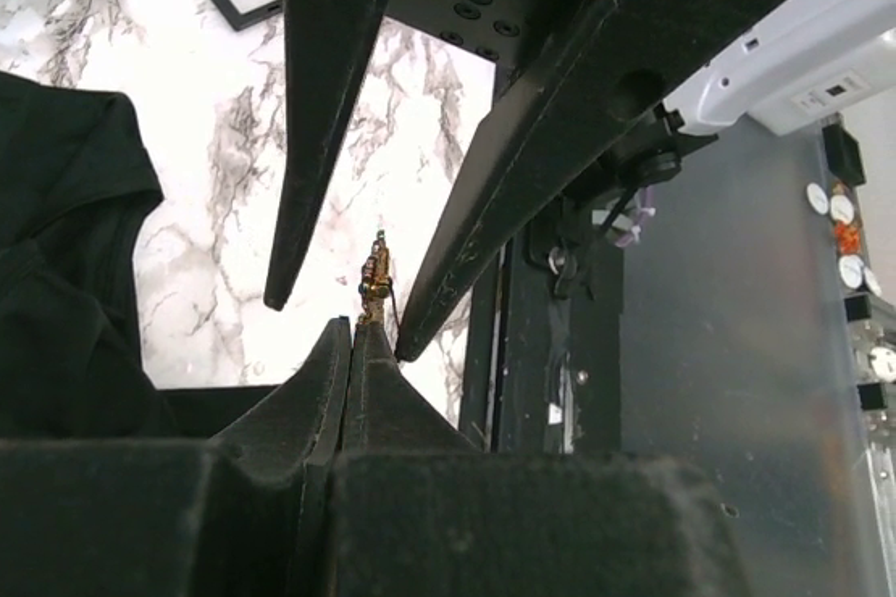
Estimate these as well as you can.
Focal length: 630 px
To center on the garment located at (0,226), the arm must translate left.
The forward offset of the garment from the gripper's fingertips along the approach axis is fourteen centimetres.
